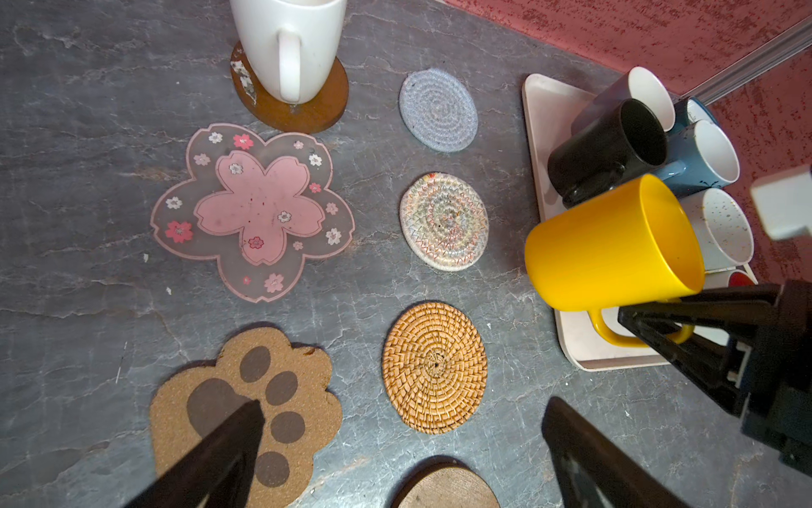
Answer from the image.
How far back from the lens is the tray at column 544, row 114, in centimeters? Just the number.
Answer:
41.7
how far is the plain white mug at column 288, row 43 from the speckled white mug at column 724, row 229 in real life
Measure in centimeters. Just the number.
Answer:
52.6
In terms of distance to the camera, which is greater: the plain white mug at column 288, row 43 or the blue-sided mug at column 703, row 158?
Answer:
blue-sided mug
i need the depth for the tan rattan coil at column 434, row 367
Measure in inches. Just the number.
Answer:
10.5
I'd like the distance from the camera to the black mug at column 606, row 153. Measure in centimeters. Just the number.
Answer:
32.0
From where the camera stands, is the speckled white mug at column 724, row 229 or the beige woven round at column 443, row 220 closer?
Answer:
beige woven round
